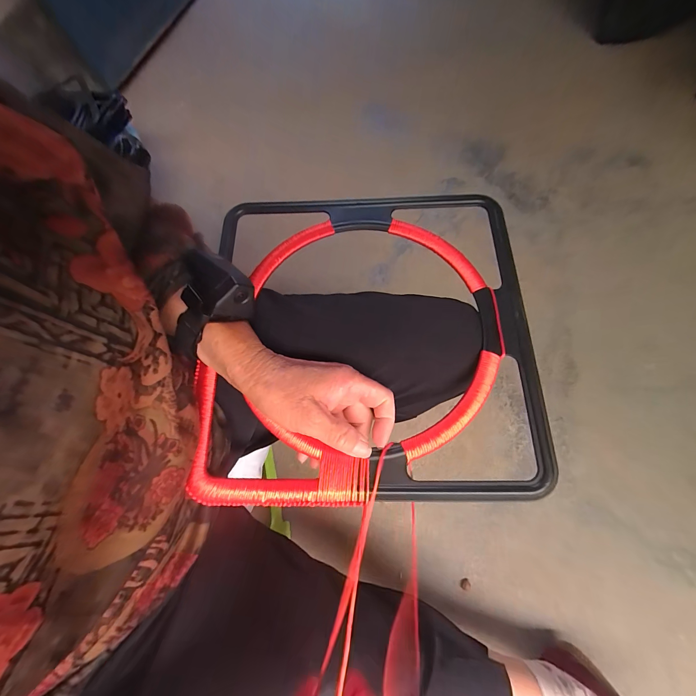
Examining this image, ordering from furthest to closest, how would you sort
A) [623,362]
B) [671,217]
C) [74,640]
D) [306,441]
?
[671,217], [623,362], [306,441], [74,640]

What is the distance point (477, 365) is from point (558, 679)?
60.3 centimetres

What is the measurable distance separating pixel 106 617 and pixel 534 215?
1198 millimetres

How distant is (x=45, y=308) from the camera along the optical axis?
0.526 feet

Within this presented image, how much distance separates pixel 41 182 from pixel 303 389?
201 mm

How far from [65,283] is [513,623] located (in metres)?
0.868

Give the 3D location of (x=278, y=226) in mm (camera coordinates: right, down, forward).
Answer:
(-94, -164, 403)

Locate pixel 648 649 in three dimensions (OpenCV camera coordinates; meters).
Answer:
(0.580, 0.581, 0.572)

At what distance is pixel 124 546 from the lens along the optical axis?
0.676 feet

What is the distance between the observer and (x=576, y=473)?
0.684 metres

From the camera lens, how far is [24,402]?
0.493ft

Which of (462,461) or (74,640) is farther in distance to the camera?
(462,461)

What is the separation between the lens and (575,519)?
0.656m

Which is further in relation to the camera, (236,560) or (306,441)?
(236,560)

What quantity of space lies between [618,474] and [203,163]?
202.7cm

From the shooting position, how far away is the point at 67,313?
170mm

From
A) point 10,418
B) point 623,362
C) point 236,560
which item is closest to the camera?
point 10,418

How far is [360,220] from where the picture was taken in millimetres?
365

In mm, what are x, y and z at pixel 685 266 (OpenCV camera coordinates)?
(958, -231, 842)

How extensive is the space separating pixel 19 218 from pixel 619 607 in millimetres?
1027

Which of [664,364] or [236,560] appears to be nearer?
[236,560]

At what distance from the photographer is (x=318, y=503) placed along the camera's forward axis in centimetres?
26.1

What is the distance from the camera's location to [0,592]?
13.7 centimetres
